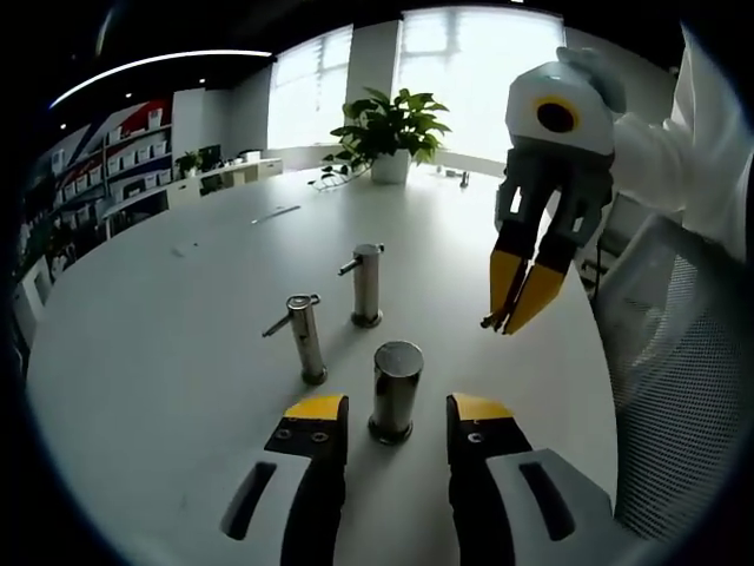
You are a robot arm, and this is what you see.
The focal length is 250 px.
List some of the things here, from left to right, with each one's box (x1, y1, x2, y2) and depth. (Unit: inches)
- metal cylinder: [263, 294, 326, 384]; 4.8 in
- green potted plant: [310, 88, 450, 184]; 27.3 in
- metal cylinder: [339, 244, 384, 328]; 7.9 in
- metal cylinder: [369, 341, 424, 445]; 3.7 in

